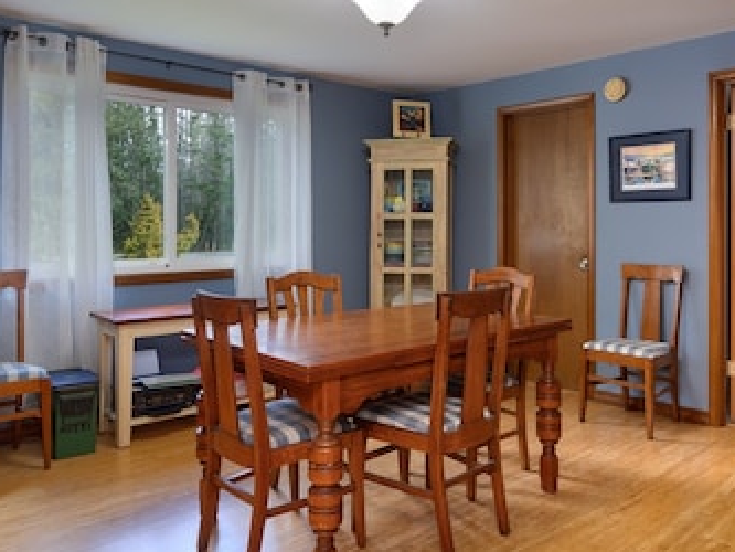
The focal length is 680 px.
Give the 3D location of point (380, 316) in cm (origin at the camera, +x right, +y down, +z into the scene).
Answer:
(7, 18, 313)

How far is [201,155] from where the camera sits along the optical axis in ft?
14.7

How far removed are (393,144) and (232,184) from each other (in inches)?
50.1

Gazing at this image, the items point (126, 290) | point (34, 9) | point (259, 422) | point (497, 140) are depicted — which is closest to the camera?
point (259, 422)

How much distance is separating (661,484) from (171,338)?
9.19ft

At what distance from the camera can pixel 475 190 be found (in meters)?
5.19

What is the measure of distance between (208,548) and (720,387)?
2.95m

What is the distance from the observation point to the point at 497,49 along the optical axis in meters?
4.11

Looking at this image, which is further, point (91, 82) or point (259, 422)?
point (91, 82)

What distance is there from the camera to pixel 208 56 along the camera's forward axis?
4358 mm

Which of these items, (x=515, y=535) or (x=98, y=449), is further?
(x=98, y=449)

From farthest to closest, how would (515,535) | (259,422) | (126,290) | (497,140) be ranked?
(497,140)
(126,290)
(515,535)
(259,422)

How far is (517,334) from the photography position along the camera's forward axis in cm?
279

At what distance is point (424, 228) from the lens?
5183mm

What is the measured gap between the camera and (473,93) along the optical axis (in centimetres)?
515

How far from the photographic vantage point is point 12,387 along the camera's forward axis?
3321 mm

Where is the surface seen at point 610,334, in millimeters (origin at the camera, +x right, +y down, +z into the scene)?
(1584, 371, 4356)

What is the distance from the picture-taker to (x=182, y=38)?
3.94 m

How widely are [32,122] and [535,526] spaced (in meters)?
3.18

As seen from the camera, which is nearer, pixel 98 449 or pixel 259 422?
pixel 259 422

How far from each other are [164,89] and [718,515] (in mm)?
3721

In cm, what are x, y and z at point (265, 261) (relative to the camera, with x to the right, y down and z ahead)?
(-67, -11, 463)

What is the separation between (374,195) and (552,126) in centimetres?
142
